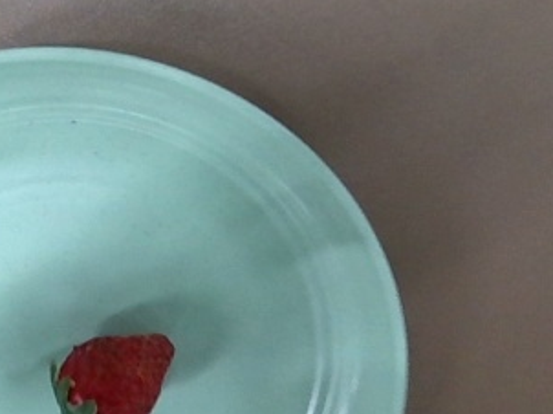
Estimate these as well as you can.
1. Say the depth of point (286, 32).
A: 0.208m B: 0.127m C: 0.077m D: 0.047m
A
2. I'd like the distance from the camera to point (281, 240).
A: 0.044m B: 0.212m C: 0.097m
B
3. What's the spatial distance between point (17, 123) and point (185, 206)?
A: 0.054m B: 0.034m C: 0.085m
A
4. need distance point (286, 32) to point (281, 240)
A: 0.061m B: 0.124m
A
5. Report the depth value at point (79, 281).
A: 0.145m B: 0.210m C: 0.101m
B
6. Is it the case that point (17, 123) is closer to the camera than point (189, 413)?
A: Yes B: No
A
